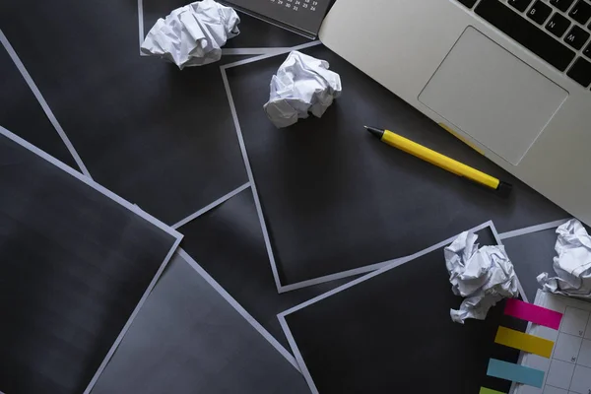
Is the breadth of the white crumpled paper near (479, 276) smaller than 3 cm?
no
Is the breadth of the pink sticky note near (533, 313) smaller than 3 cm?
yes
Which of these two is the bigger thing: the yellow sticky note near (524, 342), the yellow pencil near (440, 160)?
yellow pencil
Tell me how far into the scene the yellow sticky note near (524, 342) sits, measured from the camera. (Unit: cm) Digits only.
79.7
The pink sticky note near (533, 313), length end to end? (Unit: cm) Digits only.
4.9
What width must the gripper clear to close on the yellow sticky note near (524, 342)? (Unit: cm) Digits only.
1.4
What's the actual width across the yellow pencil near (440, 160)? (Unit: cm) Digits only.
0.9
